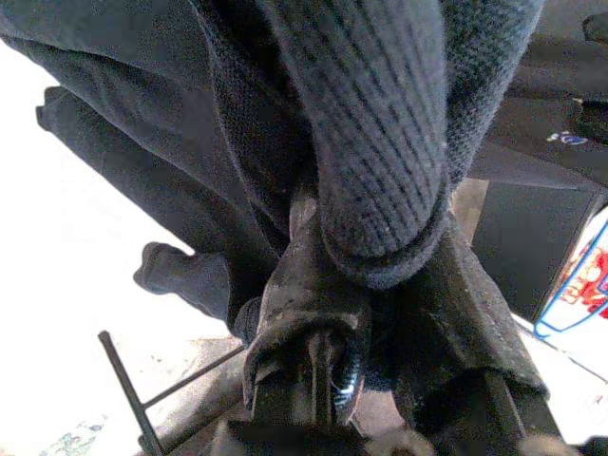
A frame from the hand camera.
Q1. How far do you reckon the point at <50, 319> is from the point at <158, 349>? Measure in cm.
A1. 32.1 cm

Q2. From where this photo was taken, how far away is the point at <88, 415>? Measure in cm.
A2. 99.9 cm

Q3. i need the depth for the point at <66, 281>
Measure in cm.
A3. 79.2 cm

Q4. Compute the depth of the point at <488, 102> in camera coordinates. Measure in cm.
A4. 6.2 cm

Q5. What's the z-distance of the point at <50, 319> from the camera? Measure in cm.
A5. 81.2 cm

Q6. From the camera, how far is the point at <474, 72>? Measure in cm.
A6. 5.8 cm

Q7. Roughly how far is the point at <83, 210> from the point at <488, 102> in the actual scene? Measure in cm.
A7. 82.3 cm

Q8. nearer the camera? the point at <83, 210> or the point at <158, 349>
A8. The point at <83, 210>

